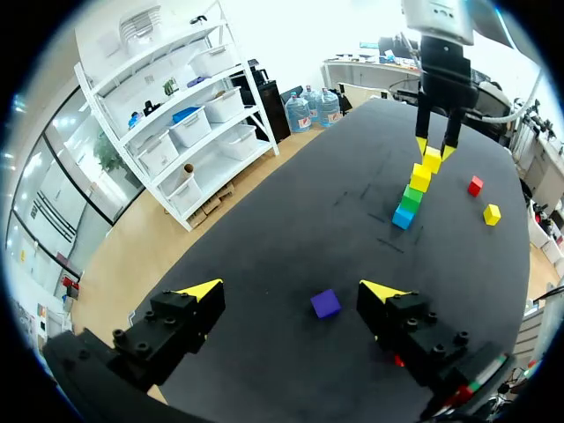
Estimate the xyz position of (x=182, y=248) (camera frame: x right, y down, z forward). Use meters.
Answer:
(-0.915, 0.279, 1.375)

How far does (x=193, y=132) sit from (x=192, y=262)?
118.3cm

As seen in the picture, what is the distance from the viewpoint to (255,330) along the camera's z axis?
0.234 meters

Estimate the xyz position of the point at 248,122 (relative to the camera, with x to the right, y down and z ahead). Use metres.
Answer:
(-0.466, -1.044, 1.876)

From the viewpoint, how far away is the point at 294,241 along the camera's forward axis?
31.4 cm

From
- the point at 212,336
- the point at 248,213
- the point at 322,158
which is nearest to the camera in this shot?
the point at 212,336

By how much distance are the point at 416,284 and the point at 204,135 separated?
4.896 ft

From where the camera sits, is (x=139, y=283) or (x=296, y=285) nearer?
(x=296, y=285)

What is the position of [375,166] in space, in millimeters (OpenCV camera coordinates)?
(195, -112, 381)

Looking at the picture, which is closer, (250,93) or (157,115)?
(157,115)

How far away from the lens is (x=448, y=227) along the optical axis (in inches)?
9.71

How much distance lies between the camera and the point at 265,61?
166.5cm

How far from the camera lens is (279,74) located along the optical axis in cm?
189.1

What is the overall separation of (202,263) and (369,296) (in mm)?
329

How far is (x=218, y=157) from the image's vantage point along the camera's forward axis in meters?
1.759

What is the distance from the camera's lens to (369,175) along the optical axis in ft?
1.201

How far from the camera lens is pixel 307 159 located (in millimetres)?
446

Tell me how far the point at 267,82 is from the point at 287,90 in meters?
0.691

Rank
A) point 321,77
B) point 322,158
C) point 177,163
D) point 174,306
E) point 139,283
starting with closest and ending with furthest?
point 174,306, point 322,158, point 177,163, point 139,283, point 321,77

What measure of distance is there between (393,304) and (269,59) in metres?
2.555

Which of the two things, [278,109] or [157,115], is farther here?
[278,109]

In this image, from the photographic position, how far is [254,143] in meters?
1.619

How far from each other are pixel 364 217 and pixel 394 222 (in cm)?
5.5
